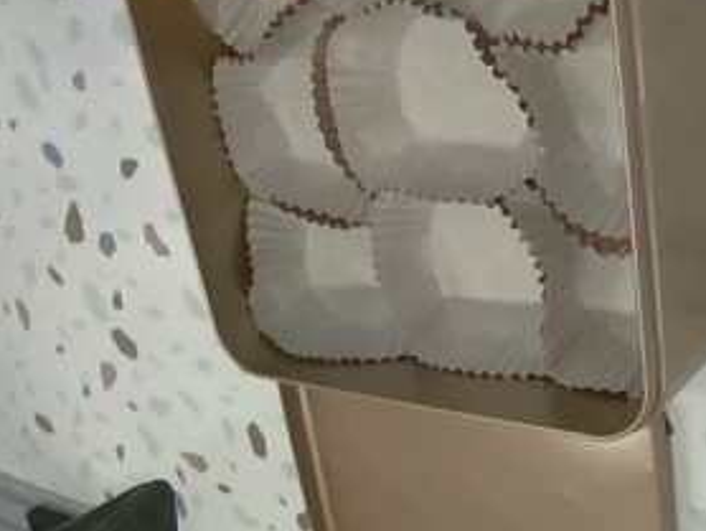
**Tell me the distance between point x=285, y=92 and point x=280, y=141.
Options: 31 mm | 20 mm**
20 mm

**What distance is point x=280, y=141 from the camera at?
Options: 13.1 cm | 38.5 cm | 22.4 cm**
38.5 cm

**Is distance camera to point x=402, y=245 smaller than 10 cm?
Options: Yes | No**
No

